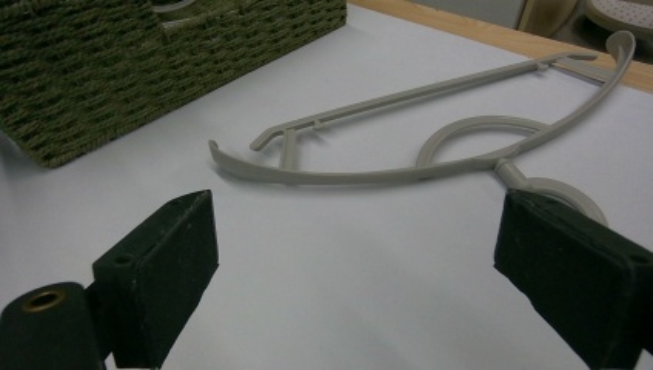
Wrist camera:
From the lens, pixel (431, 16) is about 47 centimetres away.
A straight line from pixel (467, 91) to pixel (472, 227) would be 16 centimetres long.
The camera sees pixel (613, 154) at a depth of 25 centimetres.
